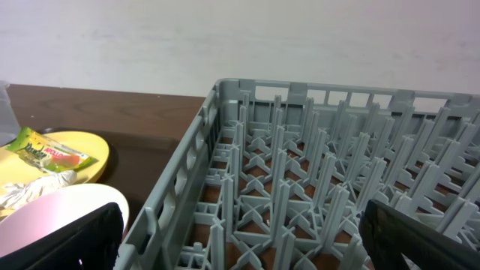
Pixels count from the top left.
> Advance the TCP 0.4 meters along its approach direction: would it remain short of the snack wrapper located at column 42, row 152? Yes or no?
no
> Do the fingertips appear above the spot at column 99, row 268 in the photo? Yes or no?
yes
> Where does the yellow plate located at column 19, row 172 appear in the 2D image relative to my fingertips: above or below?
above
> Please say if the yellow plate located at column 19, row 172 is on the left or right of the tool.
left
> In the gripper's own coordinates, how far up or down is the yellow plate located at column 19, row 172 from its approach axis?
down 0.125 meters
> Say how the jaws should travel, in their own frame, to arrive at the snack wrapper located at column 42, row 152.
left 0.305 meters, down 0.111 meters and forward 0.254 meters
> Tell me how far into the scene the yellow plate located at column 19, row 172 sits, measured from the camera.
around 0.350 meters
